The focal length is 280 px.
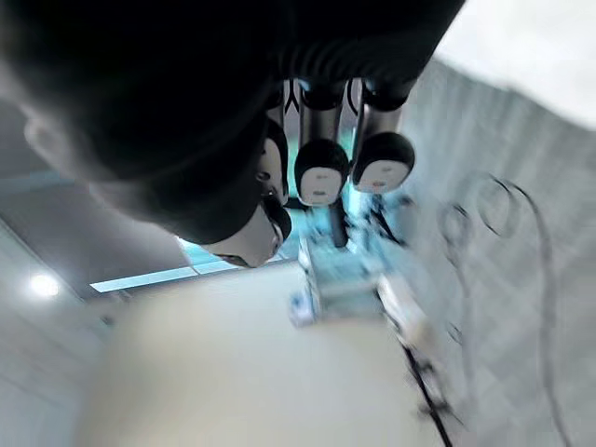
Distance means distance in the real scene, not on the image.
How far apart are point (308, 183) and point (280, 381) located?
197.0 cm

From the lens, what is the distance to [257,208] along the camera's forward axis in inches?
3.52

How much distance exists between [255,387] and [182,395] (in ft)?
1.608

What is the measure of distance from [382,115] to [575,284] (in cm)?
114.0

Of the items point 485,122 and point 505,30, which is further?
point 485,122

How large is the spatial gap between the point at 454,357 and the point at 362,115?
6.193 feet

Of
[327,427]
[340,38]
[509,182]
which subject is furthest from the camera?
[327,427]

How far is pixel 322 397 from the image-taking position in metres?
1.742

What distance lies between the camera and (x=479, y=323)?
1.326 meters

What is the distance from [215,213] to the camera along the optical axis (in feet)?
0.235

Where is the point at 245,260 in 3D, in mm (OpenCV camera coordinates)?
(-17, 10, 104)

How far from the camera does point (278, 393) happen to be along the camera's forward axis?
5.845ft

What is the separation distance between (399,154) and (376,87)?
0.088ft

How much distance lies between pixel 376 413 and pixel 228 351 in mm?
1022

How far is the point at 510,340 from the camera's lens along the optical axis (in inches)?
45.16

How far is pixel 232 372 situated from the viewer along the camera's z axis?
1.891m

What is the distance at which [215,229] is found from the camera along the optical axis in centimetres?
7.7

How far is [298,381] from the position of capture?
5.944 feet

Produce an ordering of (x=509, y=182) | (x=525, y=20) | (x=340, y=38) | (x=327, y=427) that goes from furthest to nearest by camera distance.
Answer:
1. (x=327, y=427)
2. (x=509, y=182)
3. (x=525, y=20)
4. (x=340, y=38)

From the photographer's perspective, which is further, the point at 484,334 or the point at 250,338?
the point at 250,338

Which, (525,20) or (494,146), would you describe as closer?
(525,20)

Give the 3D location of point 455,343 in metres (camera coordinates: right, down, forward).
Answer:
(0.912, 0.600, 1.550)

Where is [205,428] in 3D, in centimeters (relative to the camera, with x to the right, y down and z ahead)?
(-51.9, 118.5, 171.2)
